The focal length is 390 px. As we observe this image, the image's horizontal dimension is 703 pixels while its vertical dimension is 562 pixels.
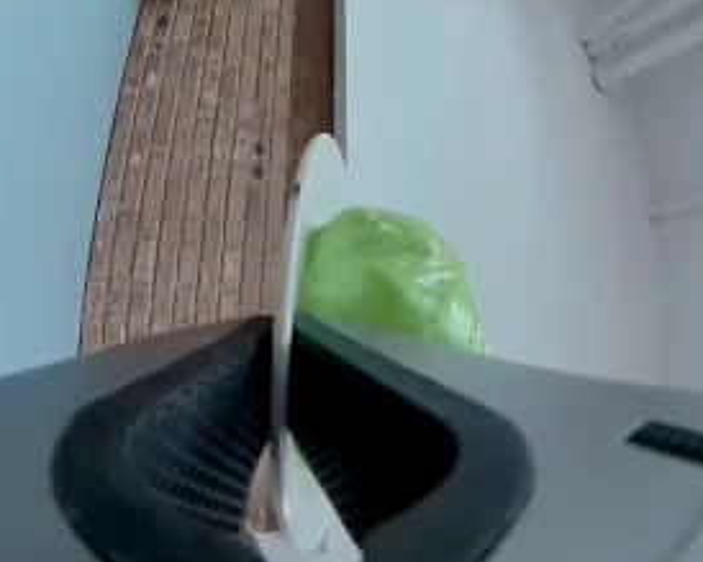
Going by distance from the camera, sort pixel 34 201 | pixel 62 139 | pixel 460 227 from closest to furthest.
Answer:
pixel 34 201
pixel 62 139
pixel 460 227

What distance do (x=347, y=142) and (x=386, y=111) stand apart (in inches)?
6.79

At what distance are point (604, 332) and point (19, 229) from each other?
1844 mm

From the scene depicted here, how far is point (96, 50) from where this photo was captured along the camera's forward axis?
567 millimetres

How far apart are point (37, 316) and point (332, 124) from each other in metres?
0.947

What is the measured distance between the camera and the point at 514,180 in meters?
1.296

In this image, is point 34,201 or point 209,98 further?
point 209,98

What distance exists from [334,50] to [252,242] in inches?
26.49

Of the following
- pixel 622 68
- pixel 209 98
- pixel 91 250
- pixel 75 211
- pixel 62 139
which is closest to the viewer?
pixel 62 139

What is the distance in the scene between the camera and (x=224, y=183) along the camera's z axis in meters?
1.004

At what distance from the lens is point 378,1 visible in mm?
1053

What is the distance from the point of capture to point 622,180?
1620 mm

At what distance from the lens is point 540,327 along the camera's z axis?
1.350 meters

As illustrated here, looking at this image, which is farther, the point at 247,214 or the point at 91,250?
the point at 247,214

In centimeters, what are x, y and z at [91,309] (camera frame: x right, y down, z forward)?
(-63.9, 11.2, 87.5)

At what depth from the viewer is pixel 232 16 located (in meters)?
0.970

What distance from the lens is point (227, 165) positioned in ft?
3.292

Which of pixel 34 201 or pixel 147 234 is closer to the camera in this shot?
pixel 34 201

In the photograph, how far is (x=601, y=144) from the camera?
1556 mm

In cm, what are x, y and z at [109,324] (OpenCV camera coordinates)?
(-59.6, 14.6, 89.8)

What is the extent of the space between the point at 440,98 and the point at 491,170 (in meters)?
0.295

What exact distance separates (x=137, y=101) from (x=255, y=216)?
473mm

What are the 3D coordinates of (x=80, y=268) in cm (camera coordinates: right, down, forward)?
(-62.9, 1.0, 80.1)
